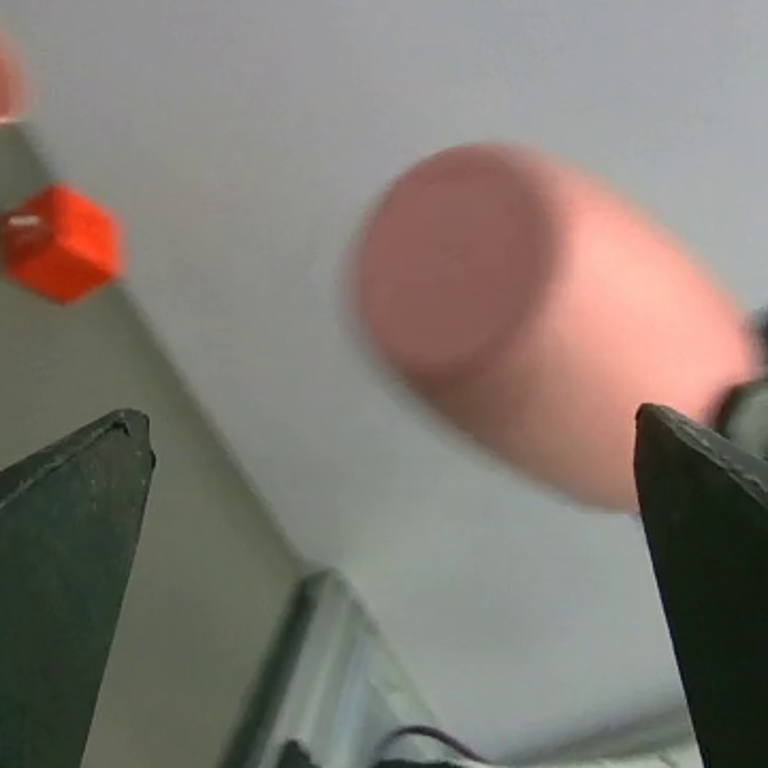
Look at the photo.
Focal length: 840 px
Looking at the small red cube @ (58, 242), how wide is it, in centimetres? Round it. 9 cm wide.
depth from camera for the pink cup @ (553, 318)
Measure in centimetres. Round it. It's about 17 cm away.
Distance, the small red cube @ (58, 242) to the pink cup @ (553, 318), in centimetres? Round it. Roughly 50 cm in a straight line.
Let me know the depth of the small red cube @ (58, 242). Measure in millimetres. That's 589 mm.
